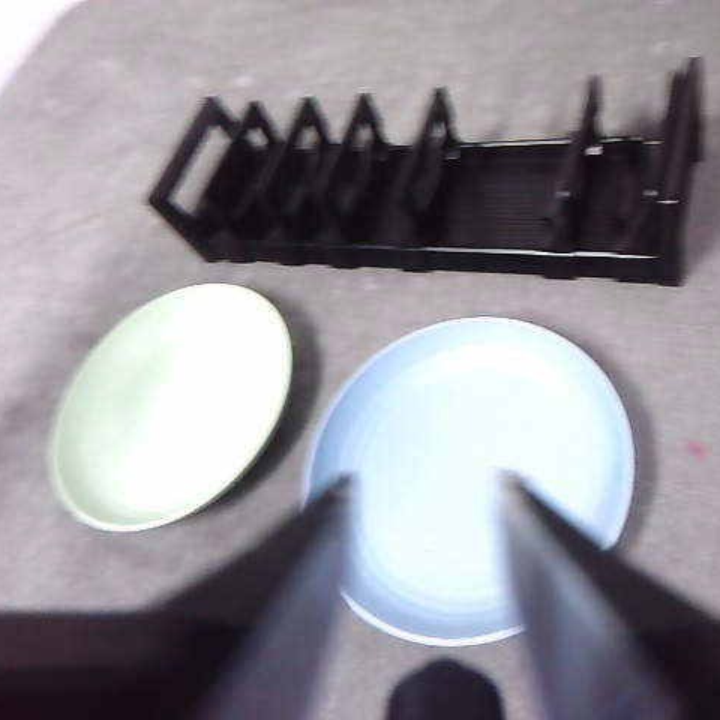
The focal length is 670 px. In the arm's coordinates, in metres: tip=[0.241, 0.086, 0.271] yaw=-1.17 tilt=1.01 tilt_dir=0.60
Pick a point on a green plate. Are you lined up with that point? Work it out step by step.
Green plate: pixel (173, 404)
Spot straight below the gripper: (589, 696)
Error right in the image ≈ -0.292 m
Error up in the image ≈ 0.215 m
Image right, in the arm's axes = (cos(yaw), sin(yaw)) = (cos(-1.17), sin(-1.17)) = (0.390, -0.921)
Image up, in the arm's axes = (-sin(yaw), cos(yaw)) = (0.921, 0.390)
Move = error right × image right + error up × image up = -0.292 × (0.390, -0.921) + 0.215 × (0.921, 0.390) = (0.084, 0.353) m
Target = tip + move = (0.241, 0.086) + (0.084, 0.353) = (0.325, 0.439) m
Length of the move = √(0.084² + 0.353²) = 0.363 m
Lined up (within 0.02 m)? 0.363 ≥ 0.02, so no
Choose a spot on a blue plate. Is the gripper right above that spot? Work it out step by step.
Blue plate: pixel (471, 473)
Spot straight below the gripper: (589, 696)
Error right in the image ≈ -0.055 m
Error up in the image ≈ 0.124 m
Image right, in the arm's axes = (cos(yaw), sin(yaw)) = (cos(-1.17), sin(-1.17)) = (0.390, -0.921)
Image up, in the arm's axes = (-sin(yaw), cos(yaw)) = (0.921, 0.390)
Move = error right × image right + error up × image up = -0.055 × (0.390, -0.921) + 0.124 × (0.921, 0.390) = (0.093, 0.099) m
Target = tip + move = (0.241, 0.086) + (0.093, 0.099) = (0.334, 0.185) m
Length of the move = √(0.093² + 0.099²) = 0.136 m
Lined up (within 0.02 m)? 0.136 ≥ 0.02, so no
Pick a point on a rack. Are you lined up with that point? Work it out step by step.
Rack: pixel (434, 186)
Spot straight below the gripper: (589, 696)
Error right in the image ≈ -0.070 m
Error up in the image ≈ 0.353 m
Image right, in the arm's axes = (cos(yaw), sin(yaw)) = (cos(-1.17), sin(-1.17)) = (0.390, -0.921)
Image up, in the arm's axes = (-sin(yaw), cos(yaw)) = (0.921, 0.390)
Move = error right × image right + error up × image up = -0.070 × (0.390, -0.921) + 0.353 × (0.921, 0.390) = (0.298, 0.202) m
Target = tip + move = (0.241, 0.086) + (0.298, 0.202) = (0.539, 0.288) m
Length of the move = √(0.298² + 0.202²) = 0.360 m
Lined up (within 0.02 m)? 0.360 ≥ 0.02, so no
